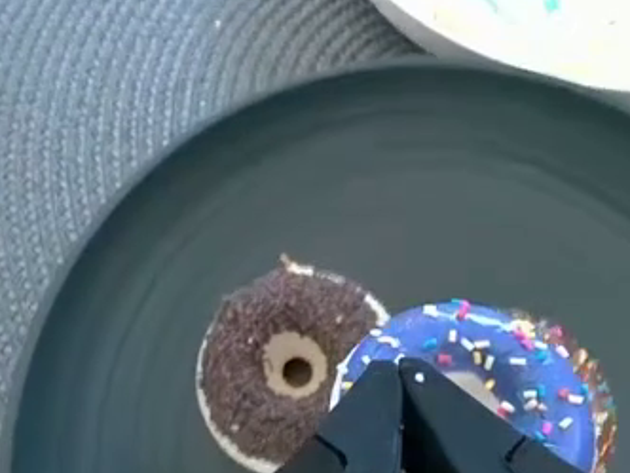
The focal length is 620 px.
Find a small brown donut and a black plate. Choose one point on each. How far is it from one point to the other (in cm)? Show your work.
Small brown donut: at (291, 321), depth ≈ 14.6 cm
Black plate: at (443, 179), depth ≈ 17.7 cm
Difference across the image ≈ 5.7 cm
Depth difference = 17.7 − 14.6 = 3.1 cm
Straight-line distance = √(difference across the image² + depth difference²) = √(5.7² + 3.1²) = 6.5 cm
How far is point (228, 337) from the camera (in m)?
0.145
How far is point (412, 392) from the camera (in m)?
0.090
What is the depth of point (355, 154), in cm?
17.5
